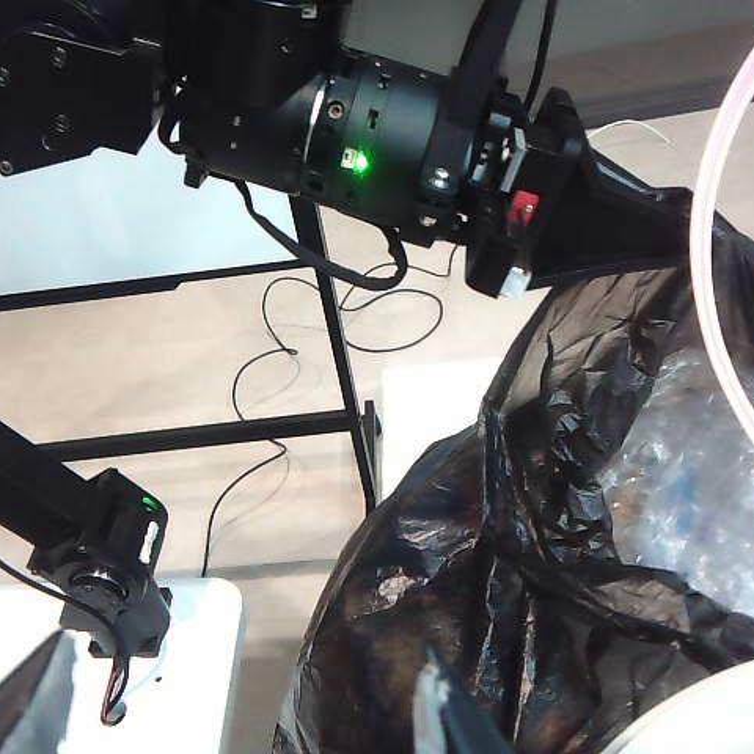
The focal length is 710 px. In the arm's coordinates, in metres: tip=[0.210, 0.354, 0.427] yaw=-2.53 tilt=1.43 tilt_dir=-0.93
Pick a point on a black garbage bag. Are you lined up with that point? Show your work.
Black garbage bag: at (531, 624)
Going straight down, the gripper lands: below the image
Error right in the image ≈ 0.062 m
Error up in the image ≈ 0.125 m
Image right, in the arm's axes = (cos(yaw), sin(yaw)) = (cos(-2.53), sin(-2.53)) = (-0.819, -0.574)
Image up, in the arm's axes = (-sin(yaw), cos(yaw)) = (0.574, -0.819)
Move = error right × image right + error up × image up = 0.062 × (-0.819, -0.574) + 0.125 × (0.574, -0.819) = (0.021, -0.138) m
New position = tip + move = (0.210, 0.354) + (0.021, -0.138) = (0.231, 0.216) m
Length of the move = √(0.021² + (-0.138)²) = 0.140 m
Lined up (within 0.02 m)? 0.140 ≥ 0.02, so no
